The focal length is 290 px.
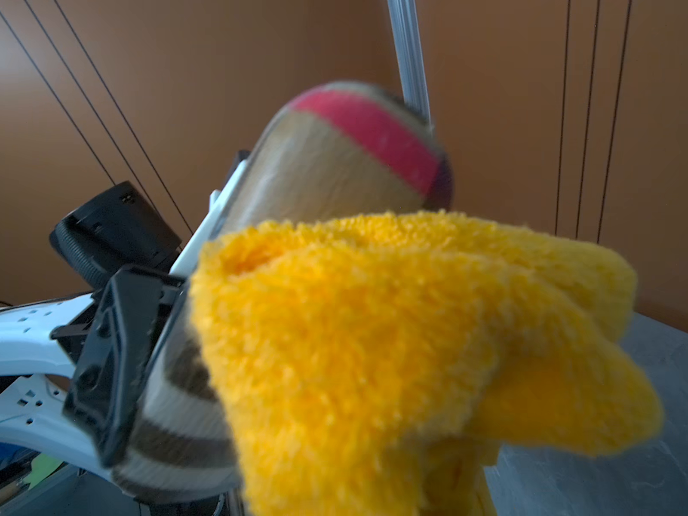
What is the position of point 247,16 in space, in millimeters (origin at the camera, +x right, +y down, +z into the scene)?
(-185, -429, 538)

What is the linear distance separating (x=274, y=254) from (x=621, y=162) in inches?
24.82

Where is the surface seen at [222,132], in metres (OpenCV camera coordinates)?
(-0.249, -0.241, 0.585)

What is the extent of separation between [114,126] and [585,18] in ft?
2.549

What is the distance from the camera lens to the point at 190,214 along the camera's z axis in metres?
0.609

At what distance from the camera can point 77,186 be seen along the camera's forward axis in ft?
1.682

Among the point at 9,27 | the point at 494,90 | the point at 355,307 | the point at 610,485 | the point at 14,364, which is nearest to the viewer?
the point at 355,307

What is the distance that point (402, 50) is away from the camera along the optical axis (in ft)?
2.260

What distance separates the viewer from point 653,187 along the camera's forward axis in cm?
44.5

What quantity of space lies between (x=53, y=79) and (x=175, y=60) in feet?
0.609

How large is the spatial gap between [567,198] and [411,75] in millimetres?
437

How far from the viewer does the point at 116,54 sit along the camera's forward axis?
1.562 ft

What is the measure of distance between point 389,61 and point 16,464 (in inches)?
50.01

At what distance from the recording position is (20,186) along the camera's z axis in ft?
1.574

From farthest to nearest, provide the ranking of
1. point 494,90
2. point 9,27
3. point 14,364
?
point 494,90
point 9,27
point 14,364

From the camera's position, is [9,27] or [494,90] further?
[494,90]

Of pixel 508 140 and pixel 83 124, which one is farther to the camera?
pixel 508 140

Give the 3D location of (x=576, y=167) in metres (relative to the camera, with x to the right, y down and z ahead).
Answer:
(0.417, -0.152, 0.522)

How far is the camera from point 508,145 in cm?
61.4

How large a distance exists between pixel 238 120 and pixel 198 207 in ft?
0.626

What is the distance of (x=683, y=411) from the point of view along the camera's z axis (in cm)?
39.9

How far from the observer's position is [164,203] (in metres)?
0.581

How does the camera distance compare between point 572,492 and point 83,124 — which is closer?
point 572,492
